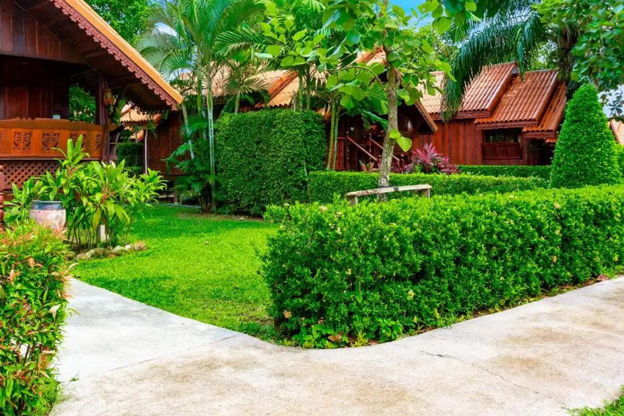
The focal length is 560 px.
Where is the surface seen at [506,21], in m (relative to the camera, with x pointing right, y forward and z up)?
(6.17, 17.85, 5.97)

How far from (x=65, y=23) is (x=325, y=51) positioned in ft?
24.8

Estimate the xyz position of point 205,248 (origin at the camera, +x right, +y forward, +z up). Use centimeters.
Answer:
(-205, 1068, -75)

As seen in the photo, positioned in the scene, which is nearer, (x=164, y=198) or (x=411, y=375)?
(x=411, y=375)

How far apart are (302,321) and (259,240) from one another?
6449 millimetres

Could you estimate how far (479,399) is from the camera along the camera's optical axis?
3.92 meters

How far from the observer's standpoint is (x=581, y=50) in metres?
11.2

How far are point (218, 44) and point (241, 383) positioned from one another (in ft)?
40.8

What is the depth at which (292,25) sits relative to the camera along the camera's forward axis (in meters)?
6.02

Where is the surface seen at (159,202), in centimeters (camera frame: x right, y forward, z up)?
(-599, 2167, 23)

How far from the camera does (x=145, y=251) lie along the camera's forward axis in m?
10.3

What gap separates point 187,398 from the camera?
3.85 metres

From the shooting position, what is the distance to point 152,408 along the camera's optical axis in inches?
145

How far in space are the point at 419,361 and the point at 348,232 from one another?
1.20 metres

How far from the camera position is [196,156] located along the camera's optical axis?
1754cm

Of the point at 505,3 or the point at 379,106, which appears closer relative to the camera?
the point at 379,106

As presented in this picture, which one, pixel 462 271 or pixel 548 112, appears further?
pixel 548 112

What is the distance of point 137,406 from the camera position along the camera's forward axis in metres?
3.72

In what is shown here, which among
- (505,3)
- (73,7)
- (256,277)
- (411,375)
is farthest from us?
(505,3)

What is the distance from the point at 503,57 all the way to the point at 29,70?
14.1 meters

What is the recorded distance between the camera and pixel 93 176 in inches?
374

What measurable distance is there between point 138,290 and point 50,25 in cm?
667

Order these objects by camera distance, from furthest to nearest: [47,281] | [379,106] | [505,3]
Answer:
[505,3] → [379,106] → [47,281]
